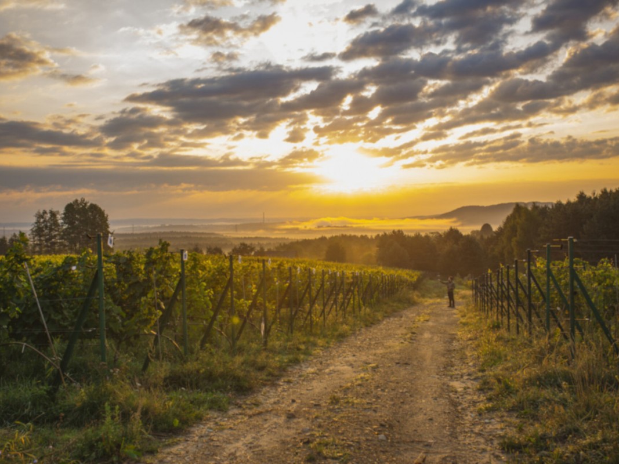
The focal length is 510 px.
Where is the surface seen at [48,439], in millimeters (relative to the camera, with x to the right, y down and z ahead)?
(-2942, 2338, 5709)

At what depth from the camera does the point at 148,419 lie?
642 centimetres

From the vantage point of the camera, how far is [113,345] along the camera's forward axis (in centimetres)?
967

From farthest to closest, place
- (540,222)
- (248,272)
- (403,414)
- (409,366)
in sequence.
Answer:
1. (540,222)
2. (248,272)
3. (409,366)
4. (403,414)

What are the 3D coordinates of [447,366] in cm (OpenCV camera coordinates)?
(291, 285, 1085)

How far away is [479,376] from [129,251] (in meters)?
7.16

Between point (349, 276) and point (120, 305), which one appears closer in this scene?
point (120, 305)

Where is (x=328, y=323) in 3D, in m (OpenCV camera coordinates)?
(0.65, 3.14, 17.53)

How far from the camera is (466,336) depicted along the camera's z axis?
633 inches

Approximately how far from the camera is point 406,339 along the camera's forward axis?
599 inches

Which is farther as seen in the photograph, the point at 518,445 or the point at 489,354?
the point at 489,354

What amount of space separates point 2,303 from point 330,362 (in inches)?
258

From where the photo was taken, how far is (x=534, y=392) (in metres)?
7.22

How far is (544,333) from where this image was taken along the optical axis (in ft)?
34.8

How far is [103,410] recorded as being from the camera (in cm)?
643

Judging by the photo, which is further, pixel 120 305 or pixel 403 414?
pixel 120 305

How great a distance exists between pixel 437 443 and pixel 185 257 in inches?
220

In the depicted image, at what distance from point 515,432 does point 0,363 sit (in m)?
7.67

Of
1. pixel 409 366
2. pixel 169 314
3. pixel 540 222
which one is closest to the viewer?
pixel 169 314

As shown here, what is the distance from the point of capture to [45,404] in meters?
6.78

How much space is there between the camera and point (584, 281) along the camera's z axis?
11.7 metres

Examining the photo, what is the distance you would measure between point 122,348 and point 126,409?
4283mm

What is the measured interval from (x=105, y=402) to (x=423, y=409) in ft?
14.2
